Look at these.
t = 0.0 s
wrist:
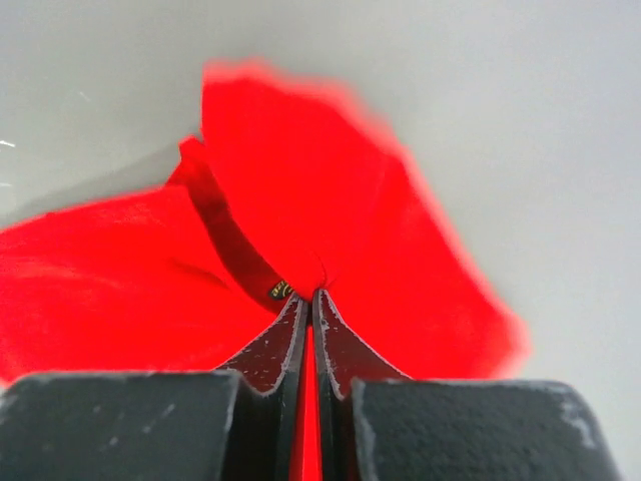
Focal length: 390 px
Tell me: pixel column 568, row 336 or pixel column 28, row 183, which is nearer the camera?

Pixel column 28, row 183

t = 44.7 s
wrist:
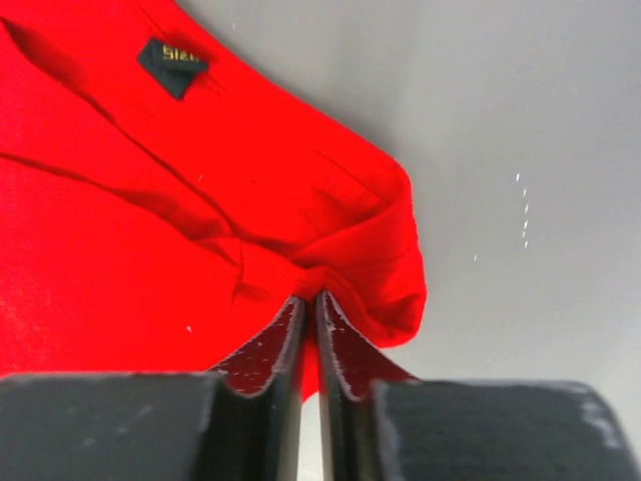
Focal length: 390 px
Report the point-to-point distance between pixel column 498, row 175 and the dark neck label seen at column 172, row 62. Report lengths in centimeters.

11.4 cm

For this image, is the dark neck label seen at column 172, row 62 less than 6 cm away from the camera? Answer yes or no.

No

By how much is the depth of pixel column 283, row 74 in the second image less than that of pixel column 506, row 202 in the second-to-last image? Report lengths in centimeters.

17.5 cm

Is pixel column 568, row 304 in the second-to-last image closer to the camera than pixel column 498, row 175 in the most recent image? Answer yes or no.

No

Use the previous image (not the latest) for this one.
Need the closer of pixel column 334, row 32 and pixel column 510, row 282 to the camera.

Pixel column 334, row 32

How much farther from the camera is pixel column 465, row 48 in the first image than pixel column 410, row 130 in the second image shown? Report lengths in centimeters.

12.8 cm

